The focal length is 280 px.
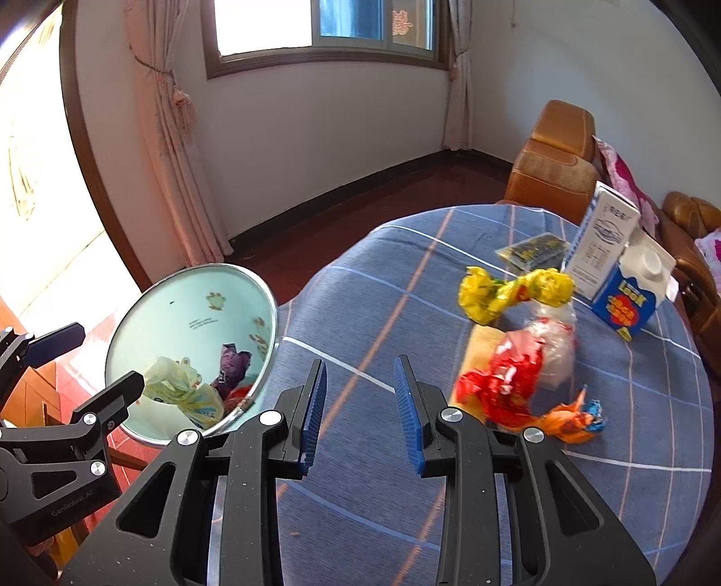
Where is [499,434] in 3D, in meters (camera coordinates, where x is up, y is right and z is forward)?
(-0.043, 0.045, 0.071)

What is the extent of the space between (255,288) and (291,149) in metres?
1.156

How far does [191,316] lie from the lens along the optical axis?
1.114 feet

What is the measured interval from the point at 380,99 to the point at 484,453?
180.9 centimetres

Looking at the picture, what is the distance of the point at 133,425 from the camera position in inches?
7.19

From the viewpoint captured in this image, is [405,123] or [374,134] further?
[405,123]

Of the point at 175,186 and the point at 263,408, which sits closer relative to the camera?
the point at 263,408

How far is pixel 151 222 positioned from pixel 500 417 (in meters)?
1.192

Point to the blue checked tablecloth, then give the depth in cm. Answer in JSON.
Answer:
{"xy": [406, 280], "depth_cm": 26.7}

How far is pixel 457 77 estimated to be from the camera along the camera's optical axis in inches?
63.71

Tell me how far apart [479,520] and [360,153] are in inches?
68.74

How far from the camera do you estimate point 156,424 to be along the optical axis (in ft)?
0.775

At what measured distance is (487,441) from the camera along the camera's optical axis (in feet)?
0.205

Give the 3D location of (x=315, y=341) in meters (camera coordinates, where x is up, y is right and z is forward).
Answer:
(-0.037, -0.033, 0.218)

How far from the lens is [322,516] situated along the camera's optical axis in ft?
0.413

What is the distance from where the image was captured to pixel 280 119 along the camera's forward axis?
105.2 cm

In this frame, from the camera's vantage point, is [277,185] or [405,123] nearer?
[277,185]

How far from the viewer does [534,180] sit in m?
0.813
